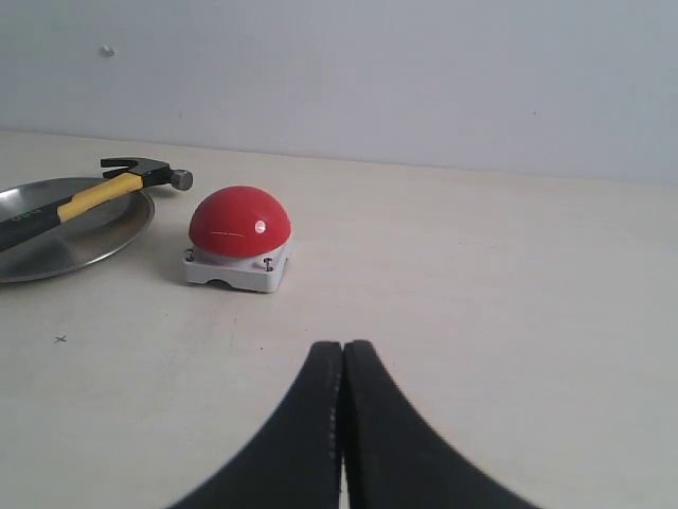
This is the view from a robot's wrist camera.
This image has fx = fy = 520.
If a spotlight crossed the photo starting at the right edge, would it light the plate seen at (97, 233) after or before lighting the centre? After
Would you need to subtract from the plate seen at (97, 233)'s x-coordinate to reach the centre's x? No
